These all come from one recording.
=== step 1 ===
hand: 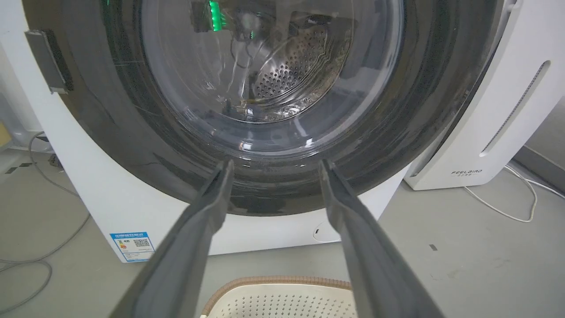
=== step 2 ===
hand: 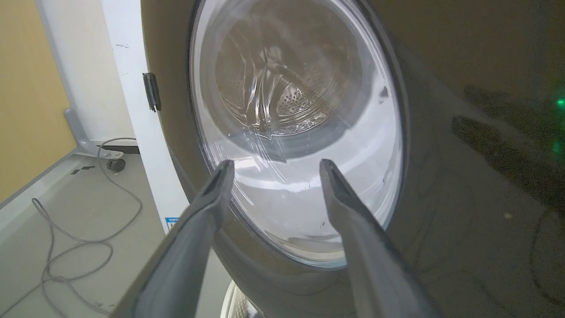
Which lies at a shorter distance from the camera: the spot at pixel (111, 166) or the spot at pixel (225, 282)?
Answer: The spot at pixel (225, 282) is the nearer one.
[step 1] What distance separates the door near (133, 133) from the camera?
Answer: Somewhere near 269 mm.
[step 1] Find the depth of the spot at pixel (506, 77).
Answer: Its depth is about 524 mm.
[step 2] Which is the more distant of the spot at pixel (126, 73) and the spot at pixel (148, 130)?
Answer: The spot at pixel (148, 130) is further away.
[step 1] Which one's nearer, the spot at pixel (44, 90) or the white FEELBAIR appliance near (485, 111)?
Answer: It's the spot at pixel (44, 90).
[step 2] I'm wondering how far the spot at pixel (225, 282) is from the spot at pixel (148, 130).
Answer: I'd say 419 mm.
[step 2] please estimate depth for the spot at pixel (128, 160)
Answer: I'd say 993 mm.
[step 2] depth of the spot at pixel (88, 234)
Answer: I'd say 650 mm.
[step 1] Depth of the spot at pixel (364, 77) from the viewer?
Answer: Roughly 329 mm from the viewpoint.
